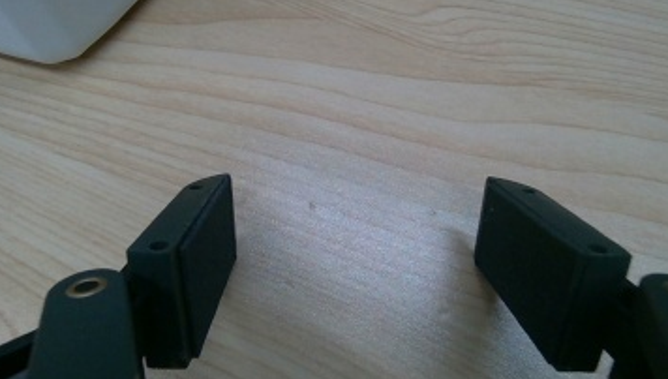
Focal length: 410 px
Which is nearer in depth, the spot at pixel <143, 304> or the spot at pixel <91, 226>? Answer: spot at pixel <143, 304>
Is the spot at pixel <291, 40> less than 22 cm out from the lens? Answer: yes
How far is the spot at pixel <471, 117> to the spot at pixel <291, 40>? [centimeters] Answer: 6.8
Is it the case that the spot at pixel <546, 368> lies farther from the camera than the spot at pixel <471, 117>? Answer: no
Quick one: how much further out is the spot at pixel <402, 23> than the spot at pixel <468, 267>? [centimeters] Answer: 4.4
